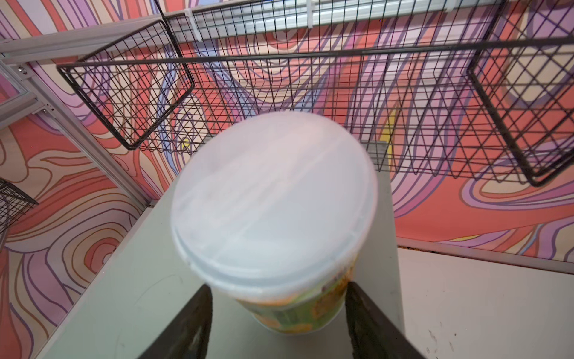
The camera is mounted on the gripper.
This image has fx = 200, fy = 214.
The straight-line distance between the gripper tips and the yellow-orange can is 5.0 centimetres.
